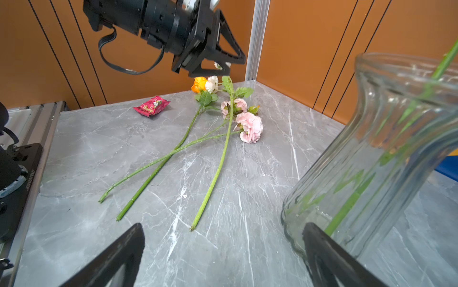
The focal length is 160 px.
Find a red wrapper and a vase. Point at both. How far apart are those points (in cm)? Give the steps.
Red wrapper: pixel (153, 107), depth ≈ 45.3 cm
Vase: pixel (353, 194), depth ≈ 14.5 cm
Difference across the image ≈ 34.1 cm
Depth difference = 45.3 - 14.5 = 30.8 cm
Straight-line distance = √(difference across the image² + depth difference²) = √(34.1² + 30.8²) = 46.0 cm
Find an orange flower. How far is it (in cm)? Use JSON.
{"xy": [198, 87], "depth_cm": 56.2}
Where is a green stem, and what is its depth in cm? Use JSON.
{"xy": [202, 205], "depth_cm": 24.9}
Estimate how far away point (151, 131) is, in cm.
39.7
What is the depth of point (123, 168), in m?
0.302
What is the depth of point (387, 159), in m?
0.121
